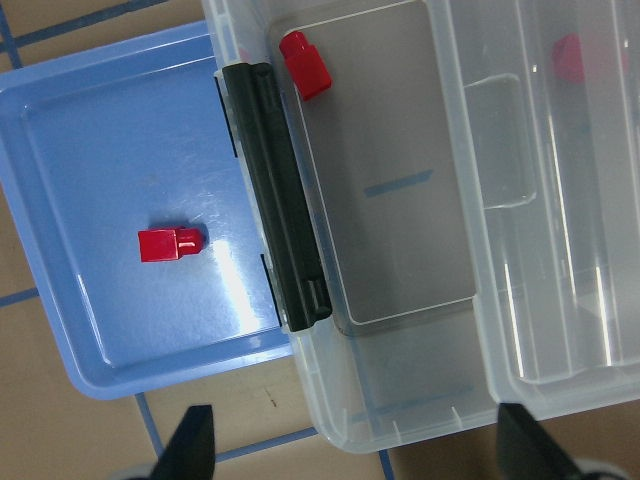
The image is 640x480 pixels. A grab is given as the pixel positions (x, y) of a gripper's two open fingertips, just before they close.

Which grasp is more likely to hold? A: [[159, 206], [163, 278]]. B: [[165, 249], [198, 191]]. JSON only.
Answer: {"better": "A", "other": "finger_hits_object"}

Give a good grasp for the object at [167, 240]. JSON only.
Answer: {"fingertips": [[172, 216], [177, 267]]}

